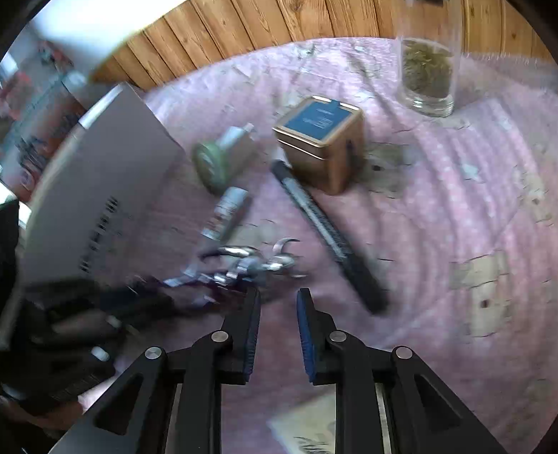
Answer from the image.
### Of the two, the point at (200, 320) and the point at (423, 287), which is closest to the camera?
the point at (423, 287)

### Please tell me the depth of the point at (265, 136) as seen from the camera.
215 mm

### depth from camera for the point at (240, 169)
199 mm

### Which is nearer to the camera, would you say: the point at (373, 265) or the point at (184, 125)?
the point at (373, 265)

